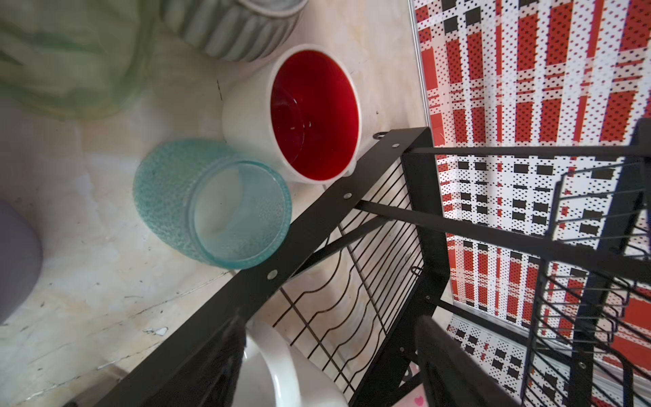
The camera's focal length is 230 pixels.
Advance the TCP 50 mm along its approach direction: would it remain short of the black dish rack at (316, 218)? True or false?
True
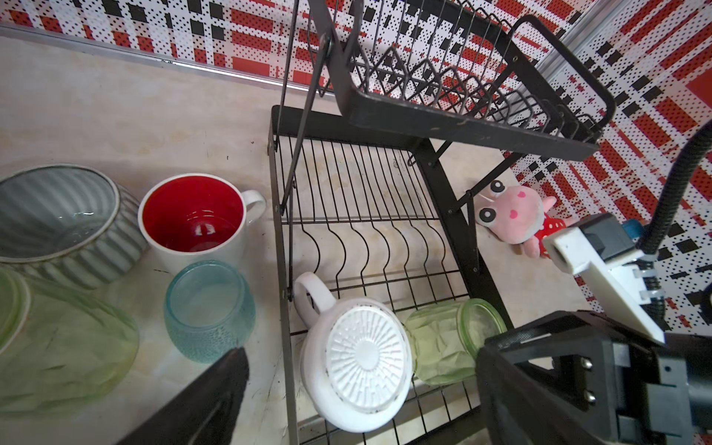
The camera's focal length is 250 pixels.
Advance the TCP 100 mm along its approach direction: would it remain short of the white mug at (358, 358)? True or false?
False
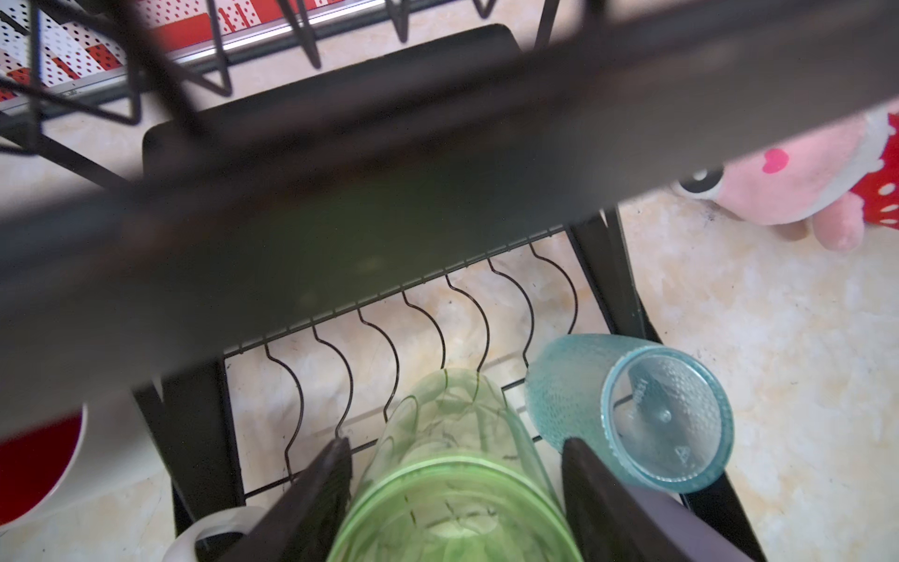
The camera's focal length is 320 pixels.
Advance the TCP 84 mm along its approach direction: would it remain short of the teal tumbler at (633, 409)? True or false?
False
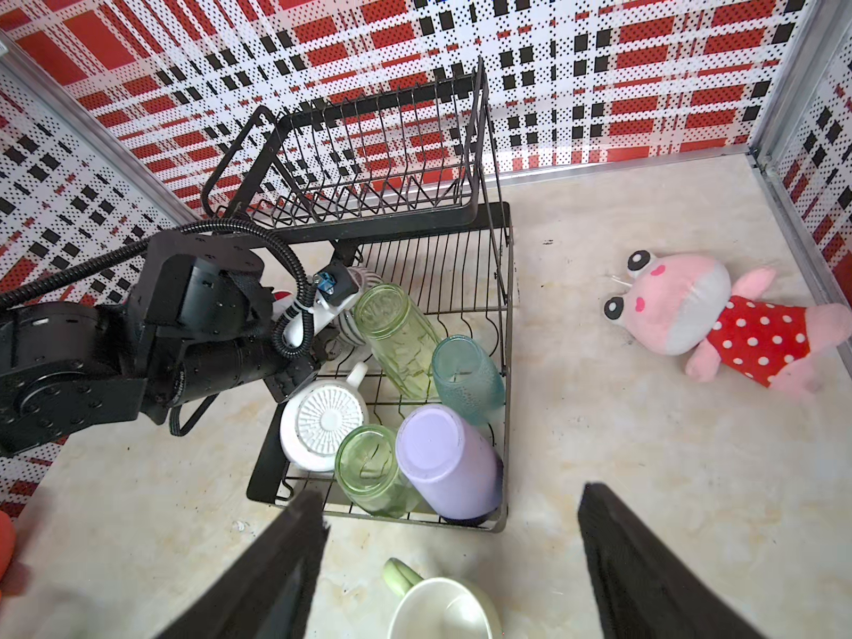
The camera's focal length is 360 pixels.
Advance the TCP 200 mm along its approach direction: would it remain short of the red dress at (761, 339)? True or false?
True
